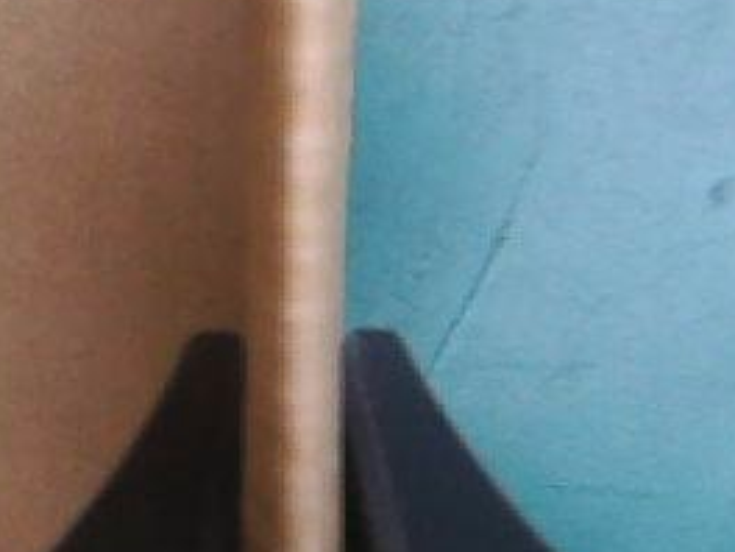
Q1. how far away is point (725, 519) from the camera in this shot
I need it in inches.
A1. 10.0 inches

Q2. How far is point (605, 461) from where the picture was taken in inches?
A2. 9.8 inches

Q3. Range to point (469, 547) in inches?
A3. 3.5 inches

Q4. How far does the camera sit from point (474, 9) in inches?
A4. 8.8 inches

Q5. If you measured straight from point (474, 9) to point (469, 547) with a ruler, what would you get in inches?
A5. 5.9 inches

